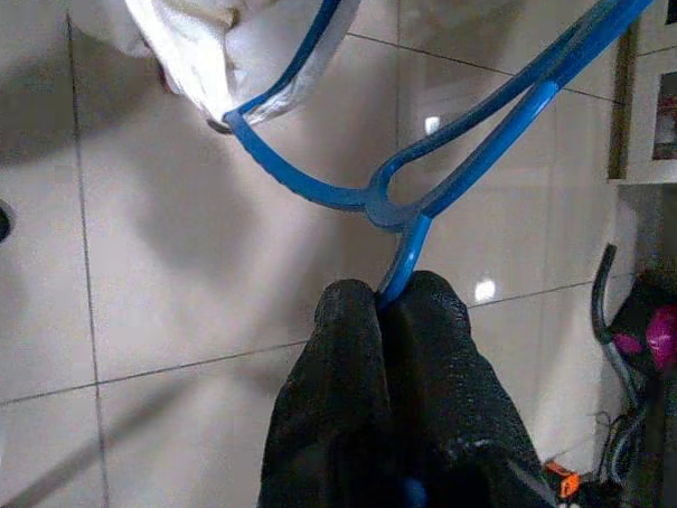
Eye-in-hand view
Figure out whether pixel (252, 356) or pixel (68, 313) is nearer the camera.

Pixel (68, 313)

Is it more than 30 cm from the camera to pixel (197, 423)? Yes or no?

Yes

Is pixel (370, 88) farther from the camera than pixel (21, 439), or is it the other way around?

Pixel (370, 88)

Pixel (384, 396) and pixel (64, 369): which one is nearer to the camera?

Pixel (384, 396)

